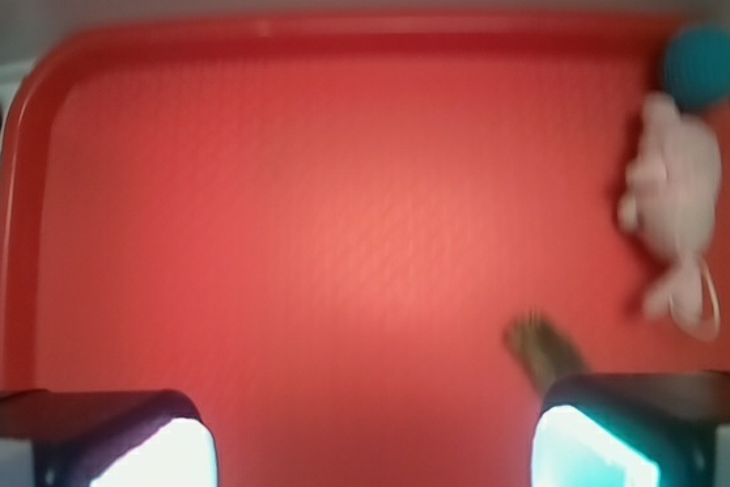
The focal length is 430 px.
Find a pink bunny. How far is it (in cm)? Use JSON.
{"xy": [675, 198], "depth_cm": 18.5}
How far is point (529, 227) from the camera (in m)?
0.215
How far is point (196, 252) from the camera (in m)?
0.217
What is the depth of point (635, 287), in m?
0.210
